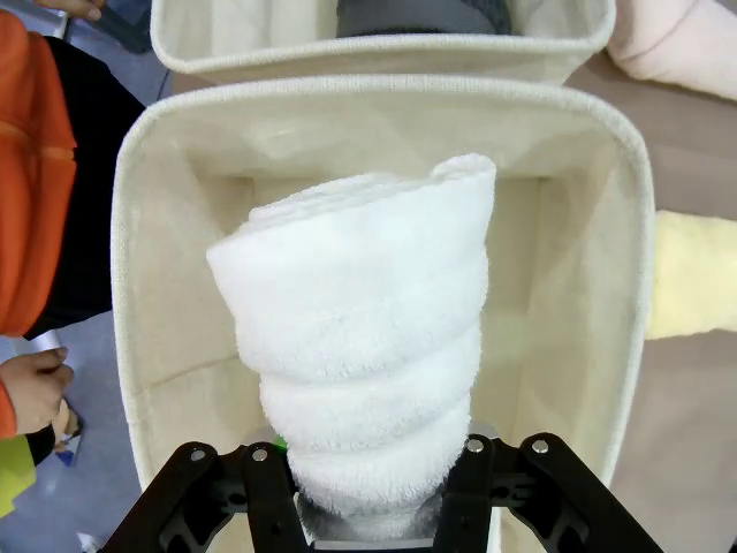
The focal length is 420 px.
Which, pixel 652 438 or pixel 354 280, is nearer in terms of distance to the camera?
pixel 354 280

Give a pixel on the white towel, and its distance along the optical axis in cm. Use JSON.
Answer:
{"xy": [363, 347], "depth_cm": 8.7}

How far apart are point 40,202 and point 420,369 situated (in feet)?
1.364

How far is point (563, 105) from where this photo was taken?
0.132 meters

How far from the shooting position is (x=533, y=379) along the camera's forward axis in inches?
10.05

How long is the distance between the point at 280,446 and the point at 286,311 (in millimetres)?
48

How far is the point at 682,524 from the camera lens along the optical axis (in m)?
0.283

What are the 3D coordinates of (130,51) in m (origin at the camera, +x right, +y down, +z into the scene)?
(-0.795, -0.780, 1.088)

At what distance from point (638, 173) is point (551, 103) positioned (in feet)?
0.140

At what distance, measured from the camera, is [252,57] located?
158mm

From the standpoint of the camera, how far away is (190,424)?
208 mm

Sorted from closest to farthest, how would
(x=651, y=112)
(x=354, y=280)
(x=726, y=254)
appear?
(x=354, y=280) → (x=726, y=254) → (x=651, y=112)

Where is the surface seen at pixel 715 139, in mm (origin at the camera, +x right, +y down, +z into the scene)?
(282, -116, 237)

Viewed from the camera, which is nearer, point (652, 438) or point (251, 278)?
point (251, 278)

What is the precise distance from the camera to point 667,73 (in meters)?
0.196

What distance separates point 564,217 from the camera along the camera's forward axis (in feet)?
0.708

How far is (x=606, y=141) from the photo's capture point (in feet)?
0.466

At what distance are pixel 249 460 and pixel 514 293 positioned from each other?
8.46 inches
